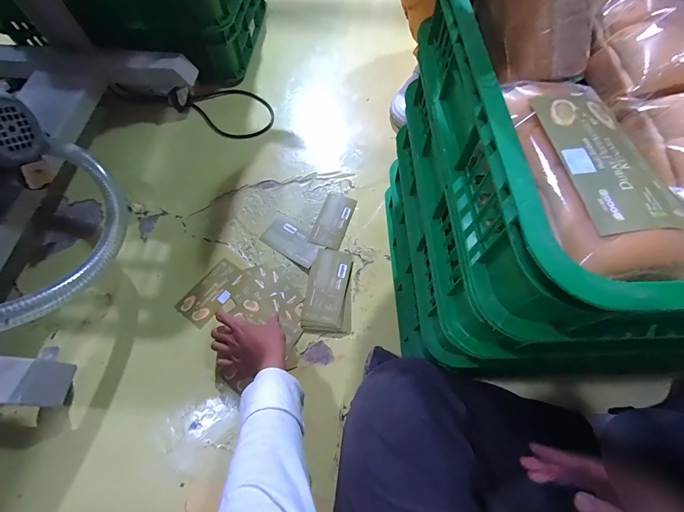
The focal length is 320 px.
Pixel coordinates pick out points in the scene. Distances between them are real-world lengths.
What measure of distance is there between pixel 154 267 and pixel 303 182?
35.9 cm

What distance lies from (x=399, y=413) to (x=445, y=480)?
78 mm

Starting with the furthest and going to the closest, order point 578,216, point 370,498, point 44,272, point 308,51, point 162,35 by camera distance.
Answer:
point 308,51, point 162,35, point 44,272, point 370,498, point 578,216

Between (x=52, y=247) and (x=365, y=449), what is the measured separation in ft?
2.457

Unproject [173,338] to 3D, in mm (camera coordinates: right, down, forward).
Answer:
(-304, 148, 574)

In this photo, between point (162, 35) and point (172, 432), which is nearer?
point (172, 432)

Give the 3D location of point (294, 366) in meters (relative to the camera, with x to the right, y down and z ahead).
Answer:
(-0.081, 0.190, 0.550)

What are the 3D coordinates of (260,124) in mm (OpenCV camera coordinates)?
(-201, -325, 788)

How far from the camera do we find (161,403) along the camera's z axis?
52.0 centimetres

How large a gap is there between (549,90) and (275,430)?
1.387 feet

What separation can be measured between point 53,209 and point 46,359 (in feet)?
1.278

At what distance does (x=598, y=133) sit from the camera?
0.240 metres

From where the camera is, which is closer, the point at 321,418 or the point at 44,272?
the point at 321,418

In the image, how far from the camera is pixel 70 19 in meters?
0.686

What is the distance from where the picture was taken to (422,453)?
1.056 feet

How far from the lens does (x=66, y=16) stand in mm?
681

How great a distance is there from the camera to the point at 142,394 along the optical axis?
53.4cm

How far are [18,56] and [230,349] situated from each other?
2.709 ft

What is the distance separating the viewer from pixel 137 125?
2.508 ft

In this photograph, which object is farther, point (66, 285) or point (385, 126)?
point (385, 126)

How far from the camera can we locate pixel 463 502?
0.328m

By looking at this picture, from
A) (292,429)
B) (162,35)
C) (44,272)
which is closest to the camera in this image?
(292,429)

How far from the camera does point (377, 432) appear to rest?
1.076 ft
